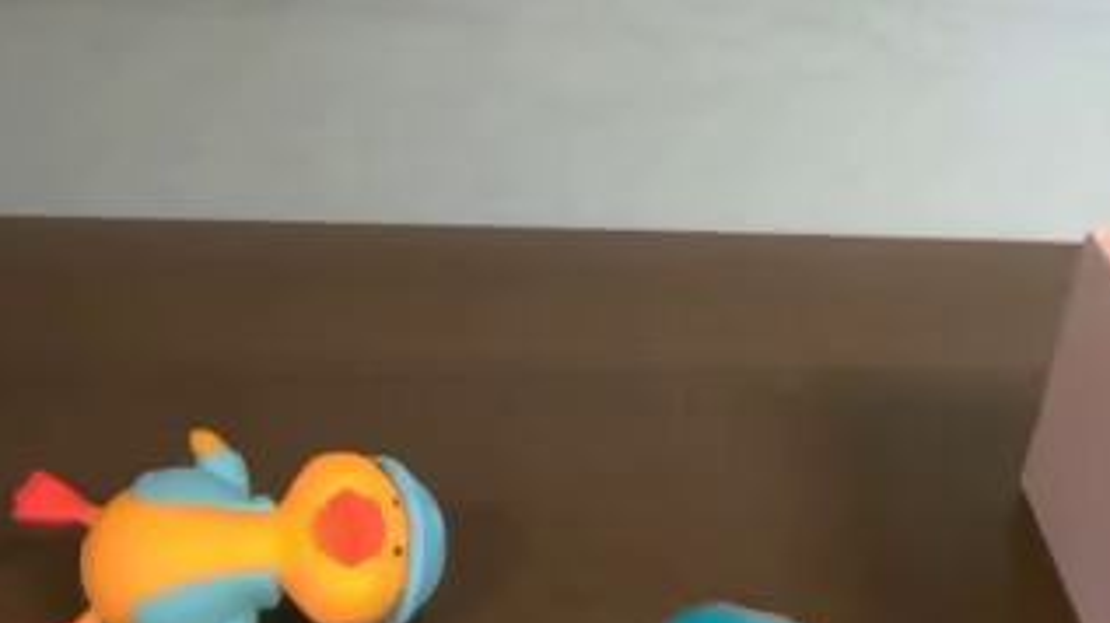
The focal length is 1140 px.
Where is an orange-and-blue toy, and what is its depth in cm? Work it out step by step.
Pixel: (197, 551)
Edges: (82, 563), (442, 563)
Apparent size = 442 - 82 = 360 px
Real size ~ 10.0 cm
Depth = focal length * real size / apparent size = 1140 * 10.0 / 360 = 31.7 cm
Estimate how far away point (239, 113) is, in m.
0.592
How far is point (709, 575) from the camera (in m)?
0.378
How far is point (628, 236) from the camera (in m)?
0.618
